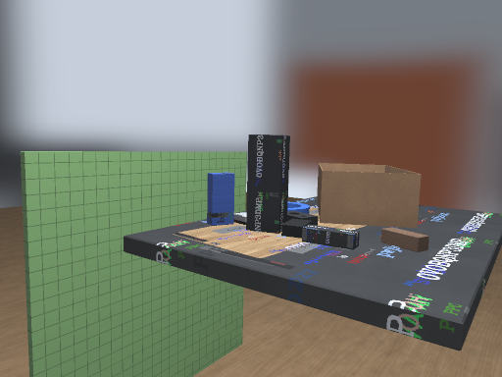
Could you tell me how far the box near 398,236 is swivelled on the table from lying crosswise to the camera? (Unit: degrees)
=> 58
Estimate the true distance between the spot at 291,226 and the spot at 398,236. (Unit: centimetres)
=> 18
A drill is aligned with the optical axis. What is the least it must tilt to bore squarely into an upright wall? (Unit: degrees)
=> 6
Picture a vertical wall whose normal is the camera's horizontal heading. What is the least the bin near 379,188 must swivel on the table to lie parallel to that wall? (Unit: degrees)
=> 81
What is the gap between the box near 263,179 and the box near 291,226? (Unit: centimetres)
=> 1
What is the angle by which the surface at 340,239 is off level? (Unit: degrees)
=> 90
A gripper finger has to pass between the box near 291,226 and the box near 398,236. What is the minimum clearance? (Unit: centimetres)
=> 13
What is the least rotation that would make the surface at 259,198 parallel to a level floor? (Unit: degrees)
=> 90
